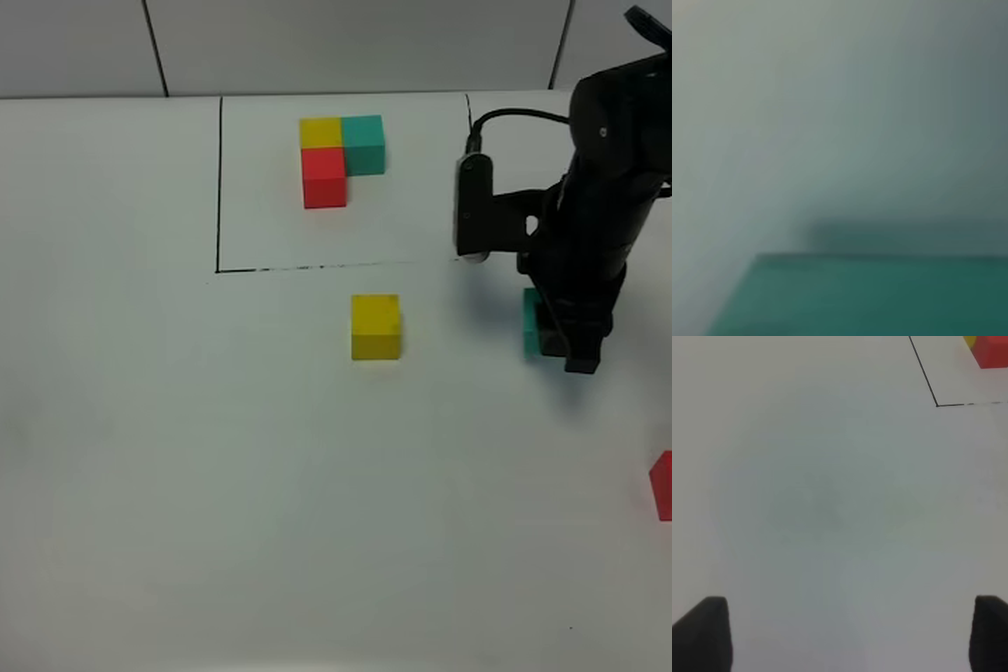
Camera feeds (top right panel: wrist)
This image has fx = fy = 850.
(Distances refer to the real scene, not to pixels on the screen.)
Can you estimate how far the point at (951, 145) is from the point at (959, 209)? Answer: 1.2 centimeters
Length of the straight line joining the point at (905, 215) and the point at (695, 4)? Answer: 5.2 centimeters
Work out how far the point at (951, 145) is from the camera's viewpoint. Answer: 14.9 centimeters
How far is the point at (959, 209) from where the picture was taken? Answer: 15.3 centimeters
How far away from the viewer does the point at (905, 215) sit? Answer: 15.3 centimeters
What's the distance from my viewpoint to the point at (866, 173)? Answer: 15.0 centimeters
